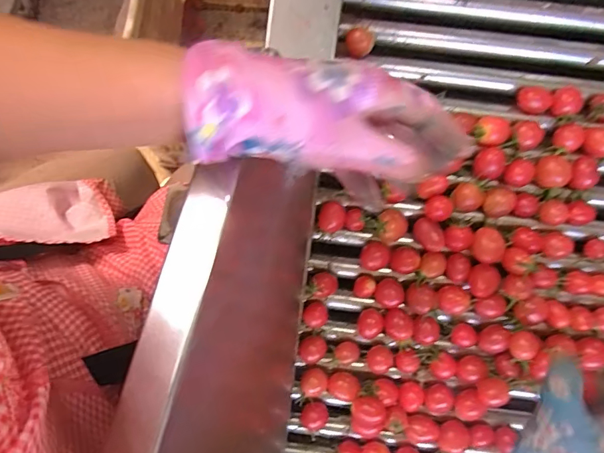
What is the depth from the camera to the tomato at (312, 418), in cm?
43.6
